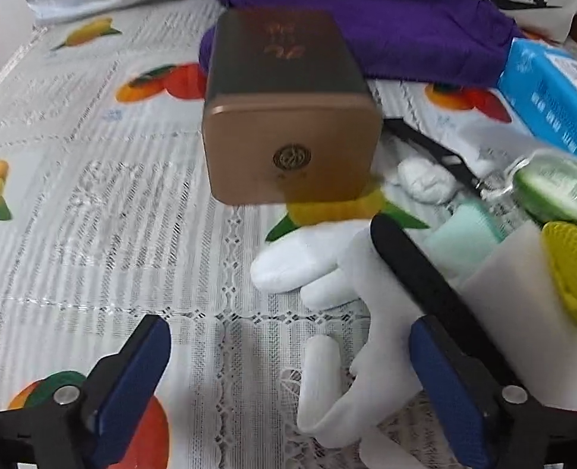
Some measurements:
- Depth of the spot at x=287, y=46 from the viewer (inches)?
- Estimated at 6.9 inches.
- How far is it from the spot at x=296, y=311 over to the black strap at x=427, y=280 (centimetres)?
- Close to 6.2 centimetres.
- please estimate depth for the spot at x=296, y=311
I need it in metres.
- 0.159 metres, roughly.
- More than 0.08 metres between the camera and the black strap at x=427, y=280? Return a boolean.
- true
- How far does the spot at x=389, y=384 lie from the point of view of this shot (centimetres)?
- About 11.2 centimetres.
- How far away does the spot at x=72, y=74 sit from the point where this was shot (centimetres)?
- It's 26.9 centimetres away.
